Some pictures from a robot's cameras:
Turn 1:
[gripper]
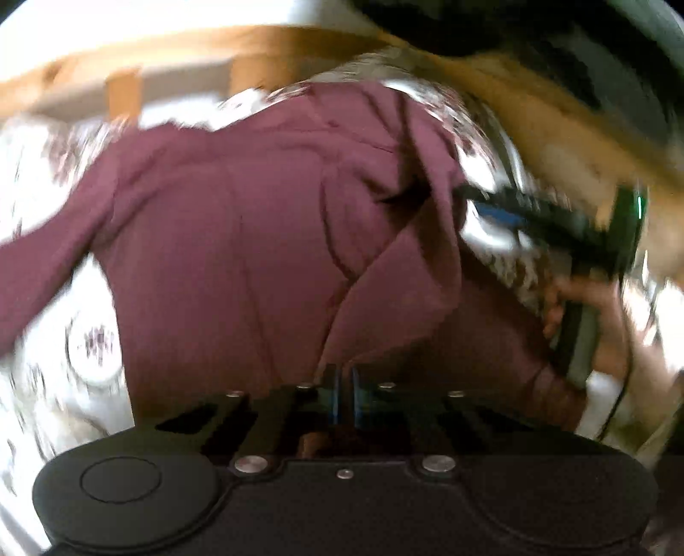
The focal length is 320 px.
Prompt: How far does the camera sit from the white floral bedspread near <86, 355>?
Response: Approximately 0.162m

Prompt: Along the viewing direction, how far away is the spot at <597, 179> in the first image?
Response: Approximately 0.372m

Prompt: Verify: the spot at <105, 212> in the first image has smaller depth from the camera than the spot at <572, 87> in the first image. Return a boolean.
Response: True

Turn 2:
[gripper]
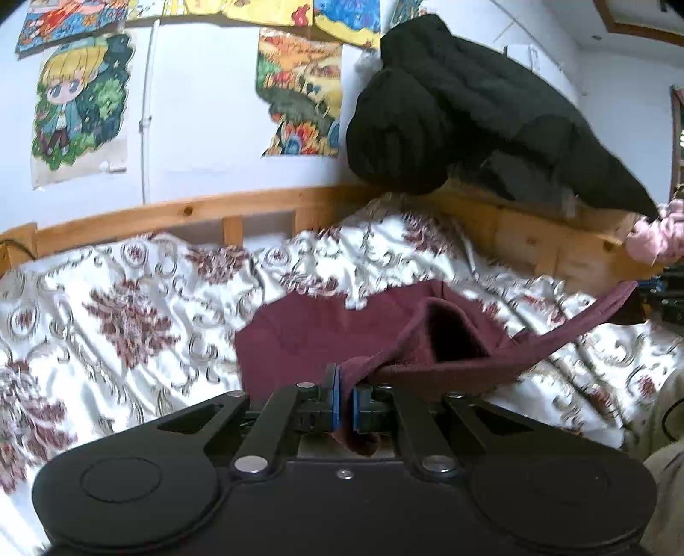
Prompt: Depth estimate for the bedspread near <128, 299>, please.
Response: Approximately 0.453m

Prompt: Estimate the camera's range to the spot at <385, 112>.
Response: Approximately 0.589m

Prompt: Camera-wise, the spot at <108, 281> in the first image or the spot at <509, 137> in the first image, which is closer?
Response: The spot at <108, 281> in the first image

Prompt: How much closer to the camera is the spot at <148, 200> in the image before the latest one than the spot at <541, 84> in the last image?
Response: 0.313m

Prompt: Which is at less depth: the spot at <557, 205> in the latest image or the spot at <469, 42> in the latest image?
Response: The spot at <557, 205> in the latest image

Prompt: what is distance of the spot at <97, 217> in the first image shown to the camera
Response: Approximately 0.197m

